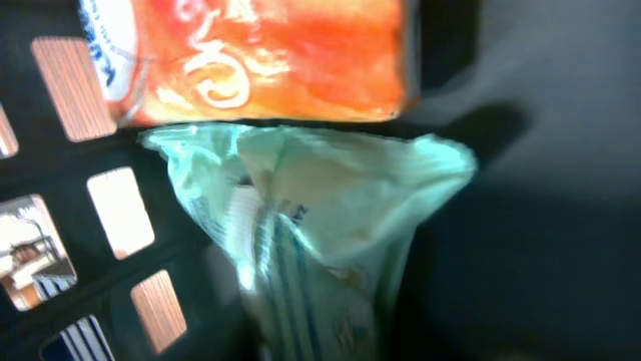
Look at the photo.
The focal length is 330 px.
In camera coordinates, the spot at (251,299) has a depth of three inches.
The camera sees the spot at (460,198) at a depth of three inches.
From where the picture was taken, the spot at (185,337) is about four inches away.
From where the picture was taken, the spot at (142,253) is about four inches away.
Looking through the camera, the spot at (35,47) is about three inches away.
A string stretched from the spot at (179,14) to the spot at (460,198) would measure three inches.
